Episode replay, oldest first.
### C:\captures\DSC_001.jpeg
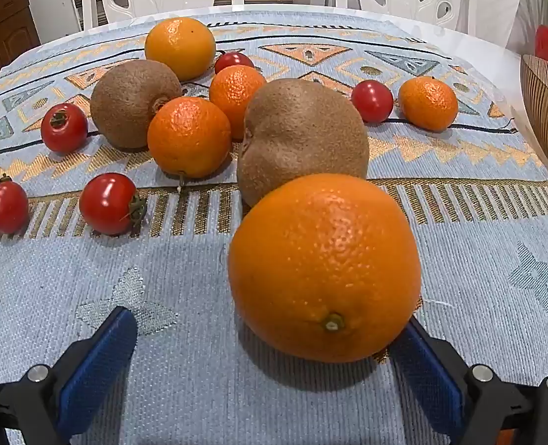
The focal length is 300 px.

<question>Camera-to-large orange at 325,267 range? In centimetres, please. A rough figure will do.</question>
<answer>7 centimetres.</answer>
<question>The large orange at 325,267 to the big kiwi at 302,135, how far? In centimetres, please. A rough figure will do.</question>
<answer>6 centimetres.</answer>
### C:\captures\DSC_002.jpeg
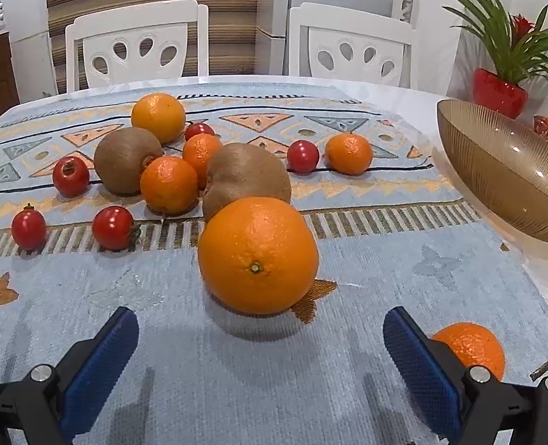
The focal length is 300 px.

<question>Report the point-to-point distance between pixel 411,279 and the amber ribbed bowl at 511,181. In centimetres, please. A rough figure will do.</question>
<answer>14 centimetres.</answer>
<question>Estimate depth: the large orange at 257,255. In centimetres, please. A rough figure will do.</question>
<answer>13 centimetres.</answer>
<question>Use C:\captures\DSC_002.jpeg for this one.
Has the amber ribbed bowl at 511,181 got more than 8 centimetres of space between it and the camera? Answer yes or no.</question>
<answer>Yes.</answer>
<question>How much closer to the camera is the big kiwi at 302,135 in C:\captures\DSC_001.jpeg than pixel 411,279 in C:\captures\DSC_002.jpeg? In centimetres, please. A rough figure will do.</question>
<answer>7 centimetres.</answer>
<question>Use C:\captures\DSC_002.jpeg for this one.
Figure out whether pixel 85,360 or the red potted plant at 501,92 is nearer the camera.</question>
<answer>Pixel 85,360.</answer>
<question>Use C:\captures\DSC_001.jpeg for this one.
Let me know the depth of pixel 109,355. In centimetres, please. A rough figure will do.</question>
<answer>8 centimetres.</answer>
